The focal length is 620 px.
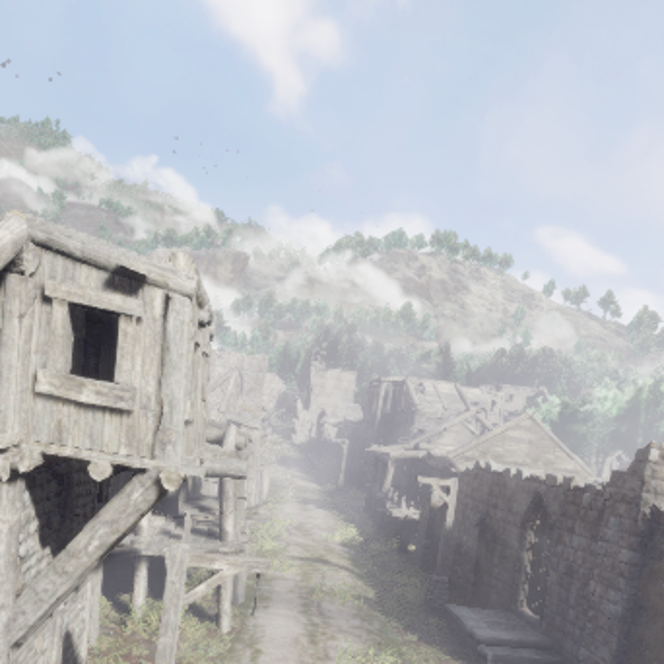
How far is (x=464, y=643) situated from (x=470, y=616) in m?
1.12

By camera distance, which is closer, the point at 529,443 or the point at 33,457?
the point at 33,457

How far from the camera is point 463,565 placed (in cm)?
2370

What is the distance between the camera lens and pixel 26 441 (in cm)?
825

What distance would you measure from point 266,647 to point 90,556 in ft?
29.2

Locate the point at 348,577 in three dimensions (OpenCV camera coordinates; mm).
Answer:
(661, 9781, 23294)

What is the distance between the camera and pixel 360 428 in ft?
210

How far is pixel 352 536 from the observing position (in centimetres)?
3286

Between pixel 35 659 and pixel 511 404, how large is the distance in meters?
72.4

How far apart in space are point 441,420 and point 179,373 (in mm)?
39218

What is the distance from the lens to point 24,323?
8.38 m

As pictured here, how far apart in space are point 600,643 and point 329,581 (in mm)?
9322

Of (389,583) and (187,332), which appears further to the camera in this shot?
(389,583)

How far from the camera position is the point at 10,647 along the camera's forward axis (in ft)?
26.0

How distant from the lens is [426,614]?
66.6 ft

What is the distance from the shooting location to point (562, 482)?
1885 cm

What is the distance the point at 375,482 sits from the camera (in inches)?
1585

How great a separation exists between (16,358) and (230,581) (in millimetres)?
10921

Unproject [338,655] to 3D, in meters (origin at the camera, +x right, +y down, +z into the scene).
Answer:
(0.19, 8.68, 15.41)

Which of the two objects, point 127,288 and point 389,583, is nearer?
point 127,288

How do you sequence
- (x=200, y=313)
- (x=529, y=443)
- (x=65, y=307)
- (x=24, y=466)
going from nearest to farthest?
1. (x=24, y=466)
2. (x=65, y=307)
3. (x=200, y=313)
4. (x=529, y=443)

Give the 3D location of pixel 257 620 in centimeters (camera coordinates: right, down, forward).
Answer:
(-222, 860, 1720)

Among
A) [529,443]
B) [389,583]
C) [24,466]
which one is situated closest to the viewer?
[24,466]
